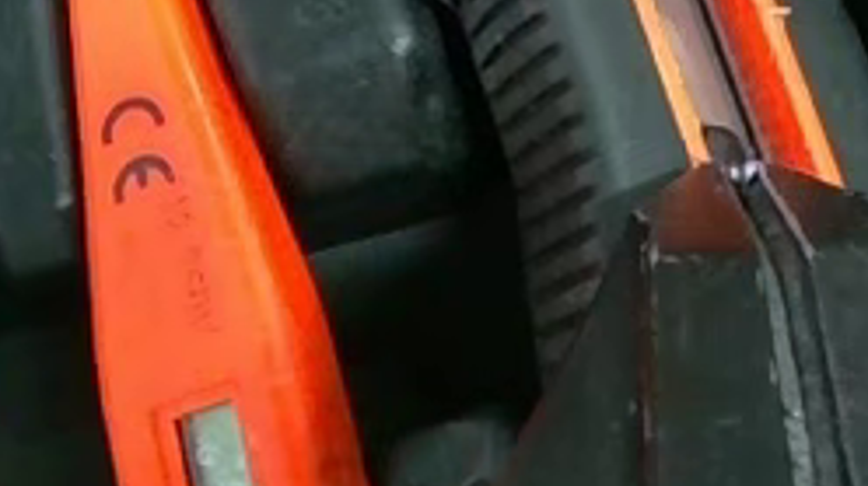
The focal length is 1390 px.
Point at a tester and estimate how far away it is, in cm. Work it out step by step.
Location: (194, 456)
Endpoints: (96, 308), (304, 263)
Size in the image = sqrt((304 - 96)^2 + (308 - 263)^2) = 213 px
True size ≈ 1.6 cm
Depth = focal length * true size / size in the image = 1390 * 1.6 / 213 = 10.4 cm
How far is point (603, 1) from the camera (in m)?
0.11
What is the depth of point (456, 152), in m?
0.12
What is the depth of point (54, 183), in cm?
11.0
